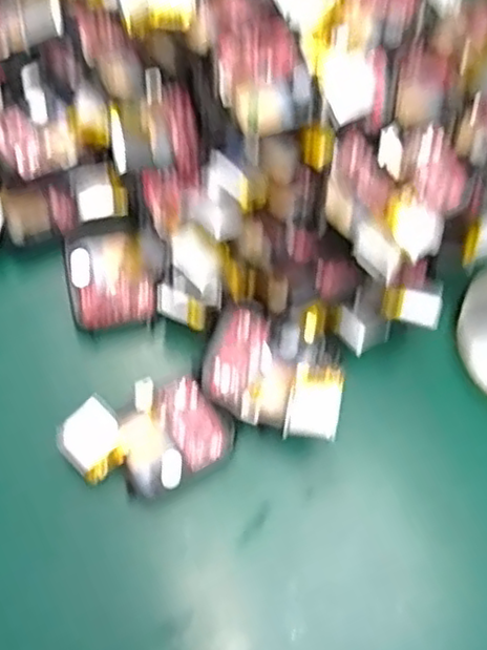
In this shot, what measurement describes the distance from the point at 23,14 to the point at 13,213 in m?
0.093

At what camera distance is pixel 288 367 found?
0.904 feet

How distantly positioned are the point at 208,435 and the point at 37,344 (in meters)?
0.085

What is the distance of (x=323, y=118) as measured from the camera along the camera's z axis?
0.930 ft

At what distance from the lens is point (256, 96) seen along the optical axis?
0.276m

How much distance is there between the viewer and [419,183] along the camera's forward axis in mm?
295

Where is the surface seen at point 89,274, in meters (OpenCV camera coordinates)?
(-0.065, -0.021, 0.298)

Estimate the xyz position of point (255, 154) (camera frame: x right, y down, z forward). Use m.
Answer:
(0.005, -0.064, 0.272)

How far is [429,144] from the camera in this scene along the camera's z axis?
0.961 ft

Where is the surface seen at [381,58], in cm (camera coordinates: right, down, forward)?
(5.6, -10.7, 29.2)

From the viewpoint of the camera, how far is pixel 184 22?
0.966 feet

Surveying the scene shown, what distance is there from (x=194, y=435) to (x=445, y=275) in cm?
13.1

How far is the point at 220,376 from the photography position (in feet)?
0.874

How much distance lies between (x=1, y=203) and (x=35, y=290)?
3.8cm

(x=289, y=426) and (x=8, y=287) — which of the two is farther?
(x=8, y=287)

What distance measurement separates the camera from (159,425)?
269 millimetres

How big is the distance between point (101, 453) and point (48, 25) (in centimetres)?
19.1

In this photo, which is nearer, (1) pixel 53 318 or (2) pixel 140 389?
(2) pixel 140 389

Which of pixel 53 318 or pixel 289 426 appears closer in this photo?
pixel 289 426

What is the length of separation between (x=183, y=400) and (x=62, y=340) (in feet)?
0.208

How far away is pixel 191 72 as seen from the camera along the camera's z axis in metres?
0.292
